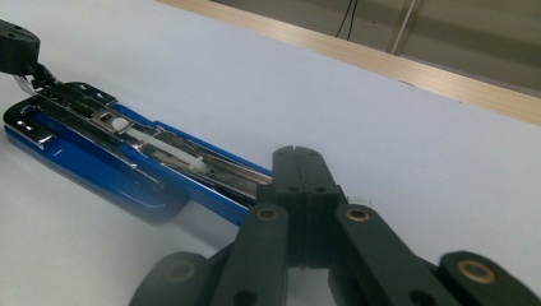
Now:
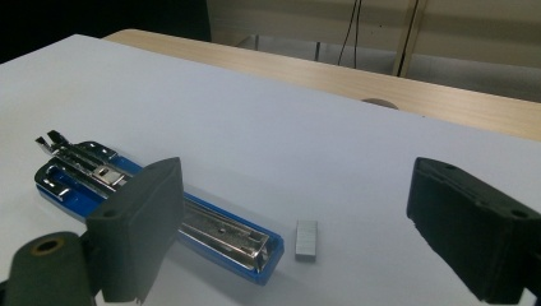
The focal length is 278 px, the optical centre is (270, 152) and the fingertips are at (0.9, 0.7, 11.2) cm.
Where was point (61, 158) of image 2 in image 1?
[47, 98]
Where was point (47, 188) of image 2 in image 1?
[23, 131]
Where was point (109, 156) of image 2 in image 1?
[106, 102]
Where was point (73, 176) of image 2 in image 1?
[61, 120]
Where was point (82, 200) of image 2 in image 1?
[69, 151]
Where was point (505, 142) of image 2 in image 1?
out of view
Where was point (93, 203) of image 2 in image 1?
[86, 155]
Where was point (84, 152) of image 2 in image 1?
[78, 93]
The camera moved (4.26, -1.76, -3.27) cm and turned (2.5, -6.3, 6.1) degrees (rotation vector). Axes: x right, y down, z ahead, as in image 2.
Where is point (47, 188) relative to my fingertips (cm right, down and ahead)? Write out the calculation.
In image 1: (23, 131)
Lens distortion: small
Corrected for the turn = (23, 131) rotated by (-2.5, 6.3, -6.1) degrees = (73, 167)
Parallax in x = 73 - 47 = 26 px
Pixels from centre = 73 - 270 = -197 px
Depth = (focal length * move right - pixels from centre * move ahead) / parallax = (278 * 4.26 - (-197) * (-3.27)) / 26 = (1184.28 - 644.19) / 26 = 540.09 / 26 = 20.8 cm
Right of the camera = (x - centre x) * depth / focal length = (47 - 270) * 20.8 / 278 = -16.7 cm
Down from the camera = (y - centre y) * depth / focal length = (188 - 152) * 20.8 / 278 = 2.7 cm
Offset = (right, down, depth) - fingertips = (-16.7, 2.7, 20.8) - (0.9, 0.7, 11.2) = (-17.6, 2.0, 9.6) cm
Between the fingers? no
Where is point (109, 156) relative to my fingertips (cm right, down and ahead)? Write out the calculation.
In image 1: (106, 102)
Lens distortion: small
Corrected for the turn = (106, 102) rotated by (-2.5, 6.3, -6.1) degrees = (142, 132)
Parallax in x = 142 - 109 = 33 px
Pixels from centre = 142 - 270 = -128 px
Depth = (focal length * move right - pixels from centre * move ahead) / parallax = (278 * 4.26 - (-128) * (-3.27)) / 33 = (1184.28 - 418.56) / 33 = 765.72 / 33 = 23.2 cm
Right of the camera = (x - centre x) * depth / focal length = (109 - 270) * 23.2 / 278 = -13.4 cm
Down from the camera = (y - centre y) * depth / focal length = (156 - 152) * 23.2 / 278 = 0.3 cm
Offset = (right, down, depth) - fingertips = (-13.4, 0.3, 23.2) - (0.9, 0.7, 11.2) = (-14.3, -0.4, 12.0) cm
Between the fingers? no
